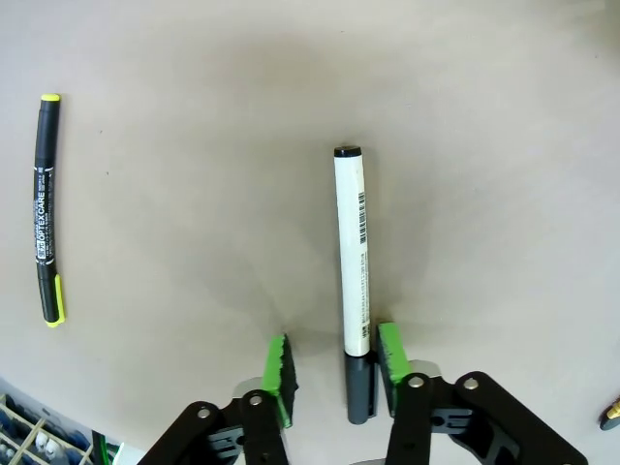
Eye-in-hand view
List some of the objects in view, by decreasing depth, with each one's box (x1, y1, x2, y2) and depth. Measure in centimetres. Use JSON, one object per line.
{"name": "black yellow highlighter", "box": [33, 94, 65, 327], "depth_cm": 15.4}
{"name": "white marker", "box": [334, 146, 375, 424], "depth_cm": 11.9}

